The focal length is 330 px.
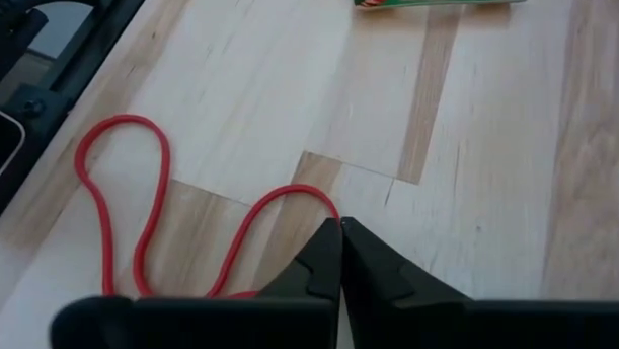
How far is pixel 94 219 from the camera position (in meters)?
0.12

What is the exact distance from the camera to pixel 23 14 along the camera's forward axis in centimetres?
11.8

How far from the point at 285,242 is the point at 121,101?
8.8 cm

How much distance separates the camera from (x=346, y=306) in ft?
0.30

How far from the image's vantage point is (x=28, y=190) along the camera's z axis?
12.0 centimetres

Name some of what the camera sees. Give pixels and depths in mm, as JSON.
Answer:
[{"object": "wooden worktop", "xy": [490, 143], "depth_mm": 117}]

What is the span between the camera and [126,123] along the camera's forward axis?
127mm

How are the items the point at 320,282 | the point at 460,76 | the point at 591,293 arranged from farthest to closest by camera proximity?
the point at 460,76 > the point at 591,293 > the point at 320,282

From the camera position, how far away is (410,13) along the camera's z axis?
0.452 ft

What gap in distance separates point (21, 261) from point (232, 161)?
7.9cm

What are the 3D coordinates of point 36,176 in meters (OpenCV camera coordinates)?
(-0.102, 0.001, 0.122)

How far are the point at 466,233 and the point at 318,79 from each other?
0.253 feet

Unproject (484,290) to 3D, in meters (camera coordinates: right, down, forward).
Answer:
(0.054, 0.036, 0.101)

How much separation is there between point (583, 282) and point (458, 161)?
51mm

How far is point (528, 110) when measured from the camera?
0.395 ft

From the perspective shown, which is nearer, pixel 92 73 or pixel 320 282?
pixel 320 282

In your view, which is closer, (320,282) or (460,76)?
(320,282)

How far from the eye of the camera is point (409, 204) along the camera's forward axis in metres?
0.11
